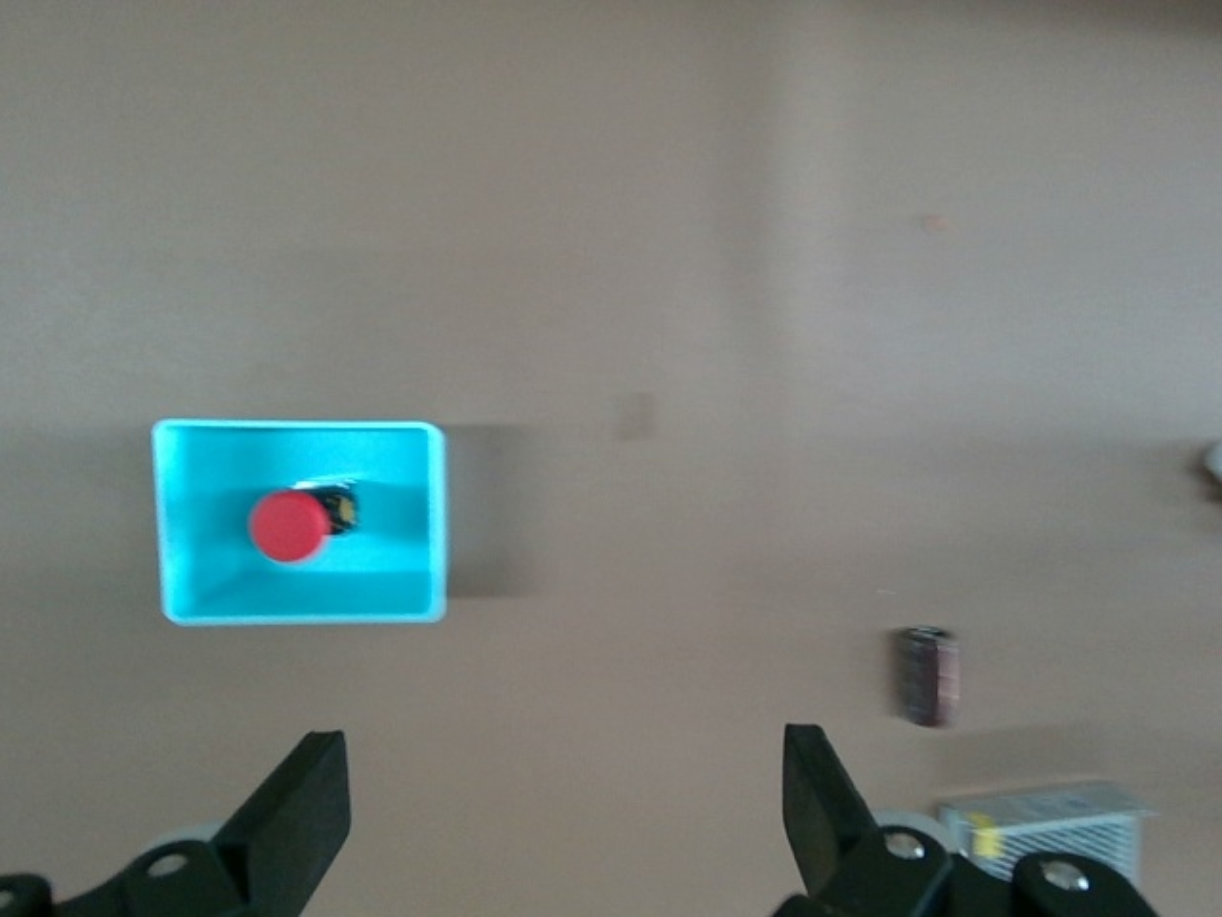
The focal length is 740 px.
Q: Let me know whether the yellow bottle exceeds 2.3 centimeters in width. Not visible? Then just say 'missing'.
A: missing
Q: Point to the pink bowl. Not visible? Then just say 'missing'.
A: missing
